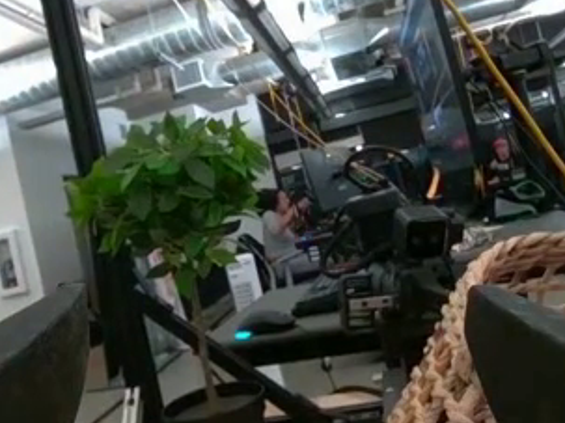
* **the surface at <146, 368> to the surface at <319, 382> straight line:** 339mm.
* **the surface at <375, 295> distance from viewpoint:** 595mm.
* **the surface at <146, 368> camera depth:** 766mm.
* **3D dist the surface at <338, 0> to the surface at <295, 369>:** 4411mm.
